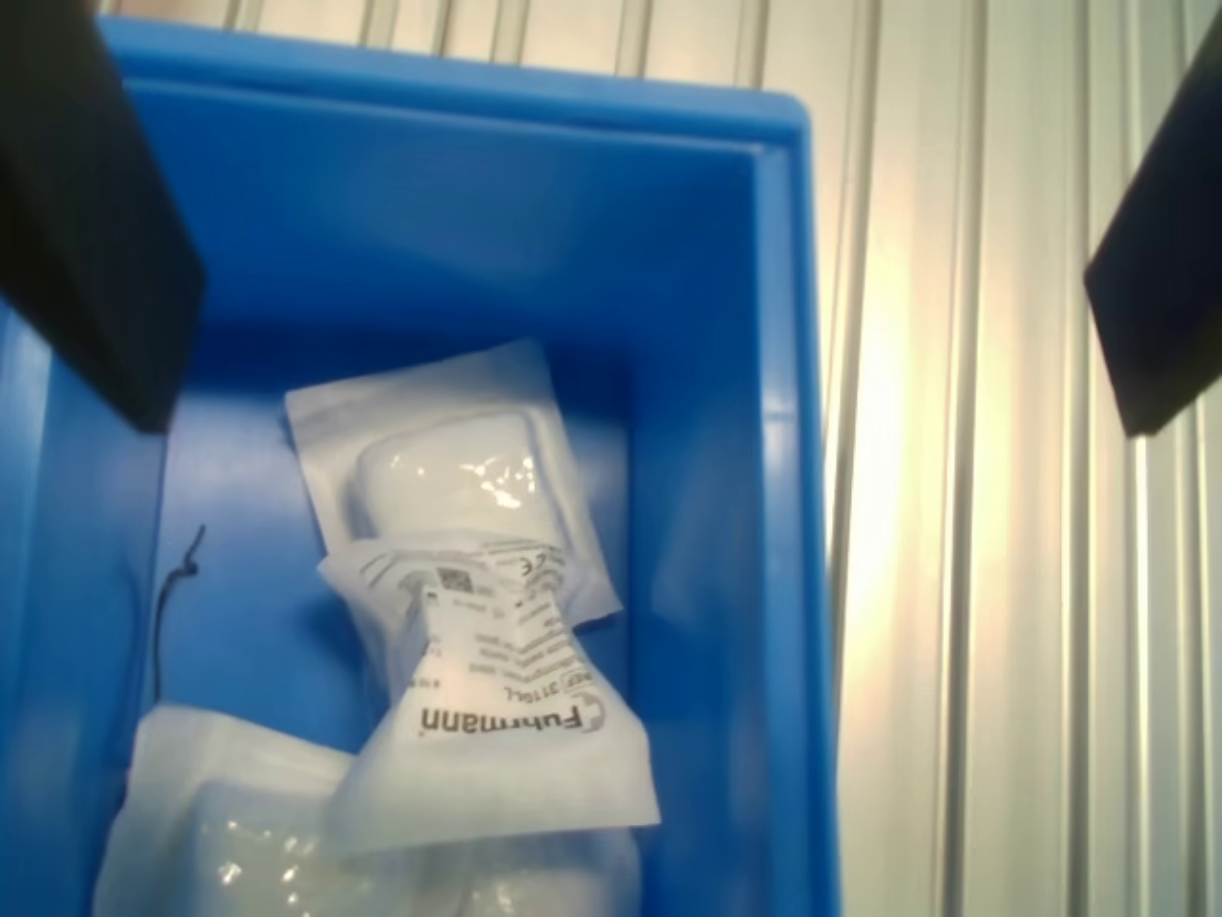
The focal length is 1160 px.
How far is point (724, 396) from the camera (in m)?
0.252
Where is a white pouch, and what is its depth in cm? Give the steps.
Pixel: (447, 447)
Opposite edges: (326, 542), (576, 465)
Size in the image = √((576 - 326)² + (542 - 465)²) = 262 px
Actual size ≈ 7.1 cm
Distance from the camera = focal length × actual size / size in the image = 1160 × 7.1 / 262 = 31.4 cm
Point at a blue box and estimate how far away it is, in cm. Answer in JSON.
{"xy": [392, 211], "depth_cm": 26.1}
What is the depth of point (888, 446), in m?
0.365
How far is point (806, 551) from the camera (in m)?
0.220
